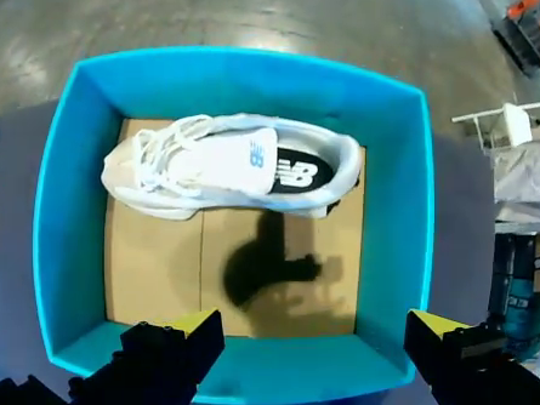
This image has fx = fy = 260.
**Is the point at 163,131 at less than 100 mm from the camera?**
No

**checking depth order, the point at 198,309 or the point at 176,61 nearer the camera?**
point at 176,61

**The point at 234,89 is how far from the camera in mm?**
249

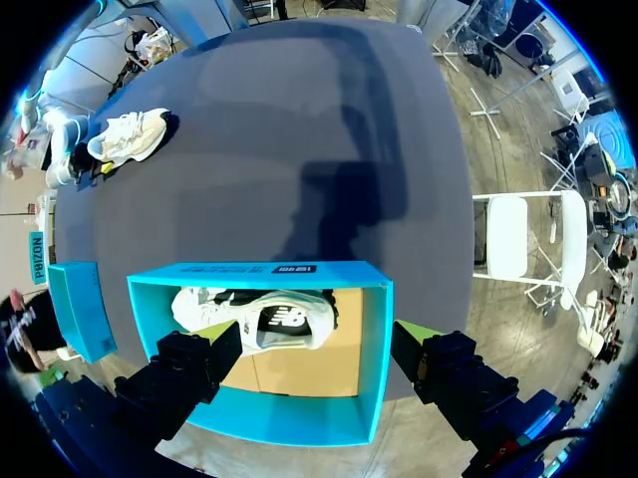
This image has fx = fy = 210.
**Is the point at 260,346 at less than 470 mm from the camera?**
Yes

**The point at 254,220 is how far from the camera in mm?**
350

